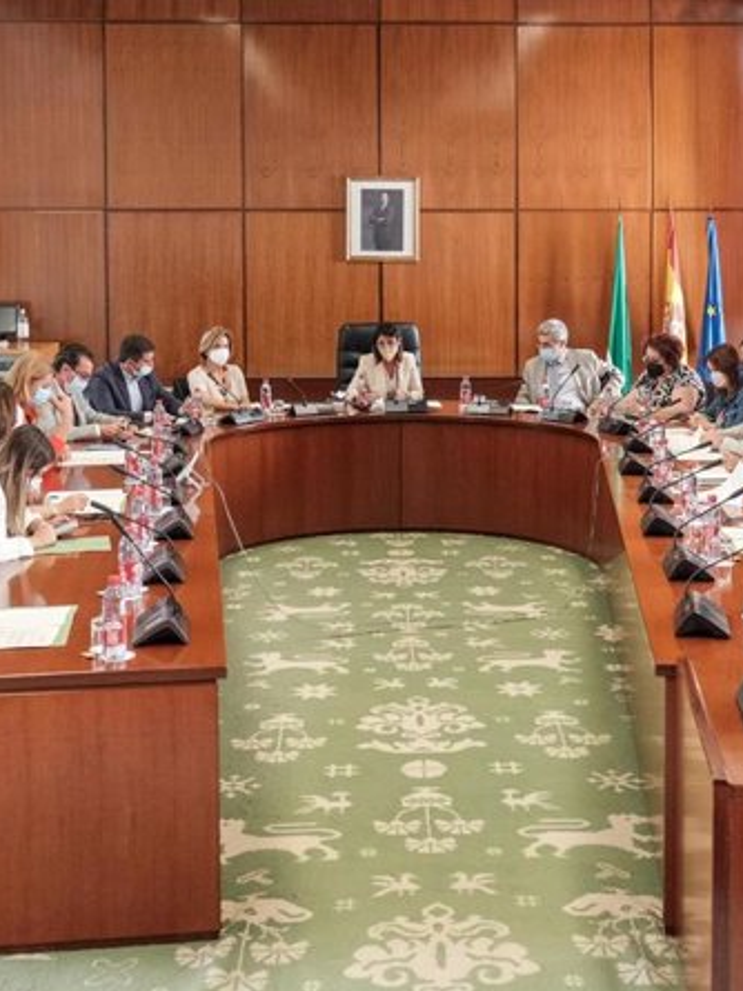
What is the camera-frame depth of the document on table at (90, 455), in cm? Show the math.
Opposite edges: (66, 456), (126, 455)
Real size parallel to the image plane ~ 26.5 cm
Size in the image = sqrt((126 - 66)**2 + (456 - 455)**2) = 60 px
Focal length ~ 1810 px
Distance from the camera = focal length * real size / size in the image = 1810 * 26.5 / 60 = 799.4 cm
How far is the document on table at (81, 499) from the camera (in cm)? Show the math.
Opposite edges: (42, 501), (125, 500)
Real size parallel to the image plane ~ 30.9 cm
Size in the image = sqrt((125 - 42)**2 + (501 - 500)**2) = 83 px
Distance from the camera = focal length * real size / size in the image = 1810 * 30.9 / 83 = 673.8 cm
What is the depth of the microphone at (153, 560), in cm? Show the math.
Opposite edges: (93, 507), (182, 583)
Real size parallel to the image plane ~ 34.7 cm
Size in the image = sqrt((182 - 93)**2 + (583 - 507)**2) = 117 px
Distance from the camera = focal length * real size / size in the image = 1810 * 34.7 / 117 = 536.8 cm
